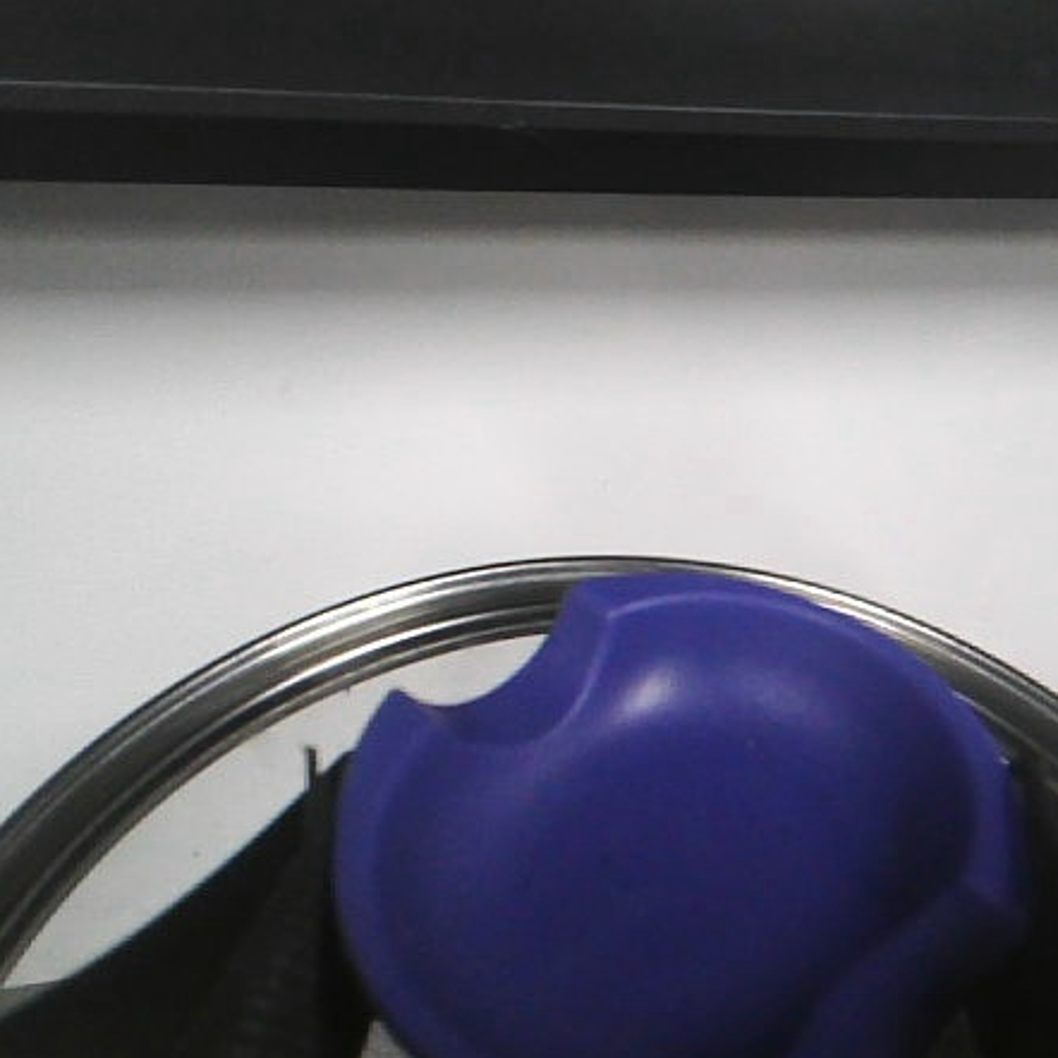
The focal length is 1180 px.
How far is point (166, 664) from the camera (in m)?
0.387
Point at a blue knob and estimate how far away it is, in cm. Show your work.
Location: (678, 882)
Opposite edges: (336, 850), (1023, 850)
Size in the image = 1023 - 336 = 687 px
Real size ~ 5.6 cm
Distance = focal length * real size / size in the image = 1180 * 5.6 / 687 = 9.6 cm
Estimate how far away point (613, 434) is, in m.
0.399
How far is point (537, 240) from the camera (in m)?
0.366
